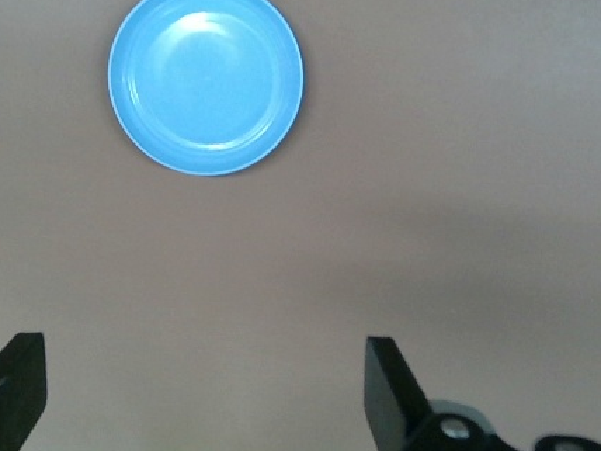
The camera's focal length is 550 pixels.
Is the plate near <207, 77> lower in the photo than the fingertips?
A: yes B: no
B
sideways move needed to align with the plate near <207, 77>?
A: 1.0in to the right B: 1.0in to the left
B
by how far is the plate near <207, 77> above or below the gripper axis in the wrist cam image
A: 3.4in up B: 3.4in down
A
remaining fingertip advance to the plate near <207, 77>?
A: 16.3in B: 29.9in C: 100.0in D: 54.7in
A
